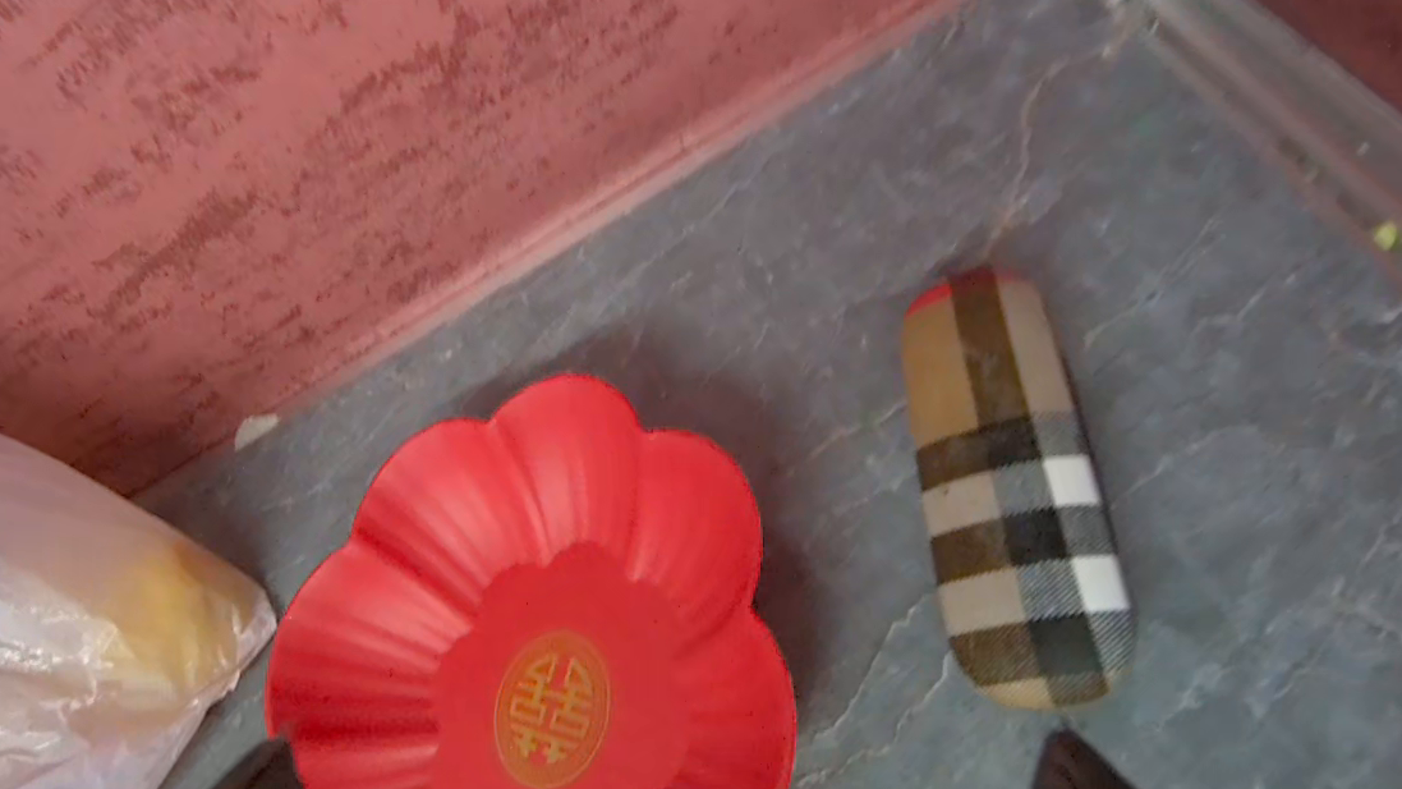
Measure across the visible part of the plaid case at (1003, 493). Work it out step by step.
Physical span ≈ 6.1 cm
Edge pixels: (921, 508), (1097, 476)
Span in the image = √((1097 - 921)² + (508 - 476)²) = 179 px
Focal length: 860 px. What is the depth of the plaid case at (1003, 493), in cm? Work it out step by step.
Distance from the camera = focal length · physical span / span in the image = 860 · 6.1 / 179 = 29.3 cm
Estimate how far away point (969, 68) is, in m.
0.456
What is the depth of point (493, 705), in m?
0.409
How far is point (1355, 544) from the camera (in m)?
0.289
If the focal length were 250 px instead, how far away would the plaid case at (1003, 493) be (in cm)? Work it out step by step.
Distance from the camera = focal length · physical span / span in the image = 250 · 6.1 / 179 = 8.5 cm
